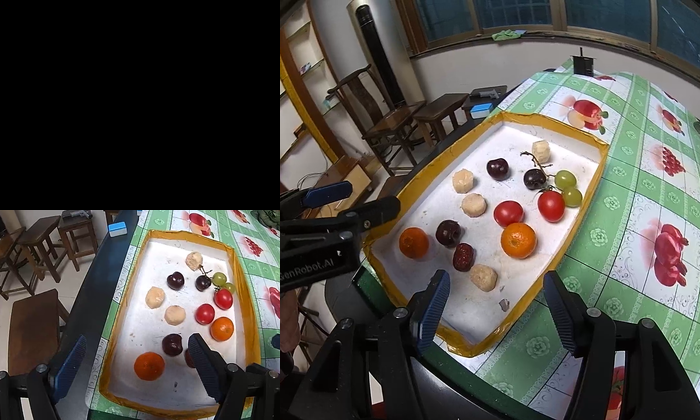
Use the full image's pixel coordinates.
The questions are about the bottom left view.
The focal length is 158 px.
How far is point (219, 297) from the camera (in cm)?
22.9
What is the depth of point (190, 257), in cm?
27.6
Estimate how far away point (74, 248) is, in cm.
139.4
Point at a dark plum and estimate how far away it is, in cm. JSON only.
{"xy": [172, 345], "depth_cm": 18.6}
